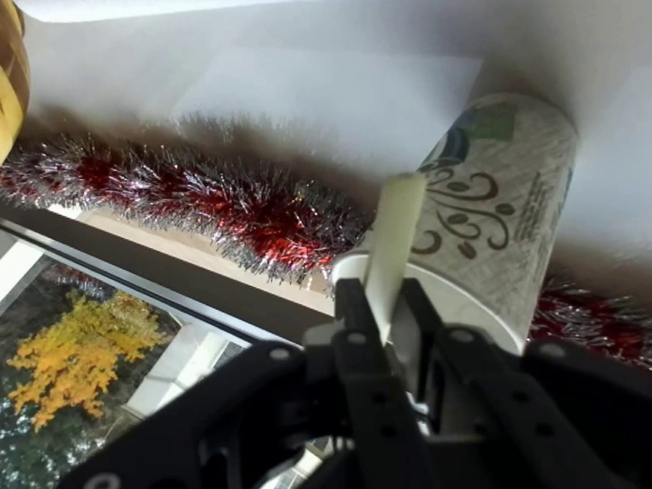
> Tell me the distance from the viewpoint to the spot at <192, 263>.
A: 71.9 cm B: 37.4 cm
A
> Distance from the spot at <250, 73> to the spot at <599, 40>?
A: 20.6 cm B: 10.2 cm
A
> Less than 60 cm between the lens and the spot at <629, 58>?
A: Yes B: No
A
